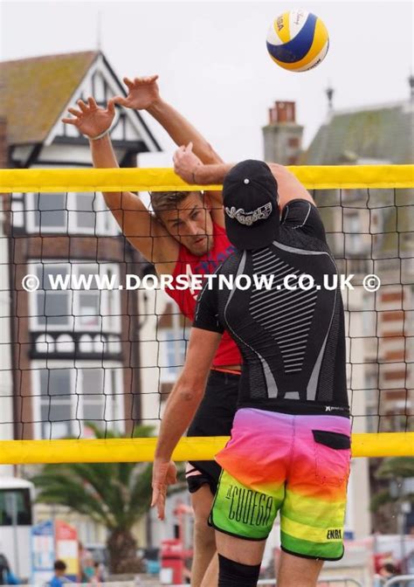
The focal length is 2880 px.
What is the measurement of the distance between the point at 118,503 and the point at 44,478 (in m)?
4.24

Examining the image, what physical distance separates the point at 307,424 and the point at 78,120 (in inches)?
132

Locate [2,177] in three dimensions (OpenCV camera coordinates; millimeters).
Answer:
(-1019, -576, 14336)

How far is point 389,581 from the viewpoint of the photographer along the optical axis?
19812mm

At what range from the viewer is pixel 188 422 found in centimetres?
1112

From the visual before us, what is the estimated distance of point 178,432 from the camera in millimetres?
11156

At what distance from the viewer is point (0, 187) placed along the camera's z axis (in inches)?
566

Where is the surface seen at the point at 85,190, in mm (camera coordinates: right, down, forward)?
(-597, -503, 14125)

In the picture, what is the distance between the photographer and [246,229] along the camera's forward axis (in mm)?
10742

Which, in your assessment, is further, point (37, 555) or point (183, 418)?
point (37, 555)

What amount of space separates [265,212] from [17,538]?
61.5 metres

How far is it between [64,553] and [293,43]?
5687 cm

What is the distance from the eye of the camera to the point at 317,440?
408 inches

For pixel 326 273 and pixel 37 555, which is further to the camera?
pixel 37 555

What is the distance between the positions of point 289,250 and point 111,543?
219 feet

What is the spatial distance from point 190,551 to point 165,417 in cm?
6495

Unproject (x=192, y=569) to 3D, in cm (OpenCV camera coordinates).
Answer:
(-7, 125, 1308)

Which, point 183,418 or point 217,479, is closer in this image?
point 183,418

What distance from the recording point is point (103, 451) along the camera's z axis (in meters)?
14.2

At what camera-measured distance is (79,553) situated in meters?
75.9

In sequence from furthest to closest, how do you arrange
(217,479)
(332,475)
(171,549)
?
(171,549)
(217,479)
(332,475)

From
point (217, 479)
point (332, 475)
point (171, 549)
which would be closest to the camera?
point (332, 475)

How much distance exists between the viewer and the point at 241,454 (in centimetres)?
1049
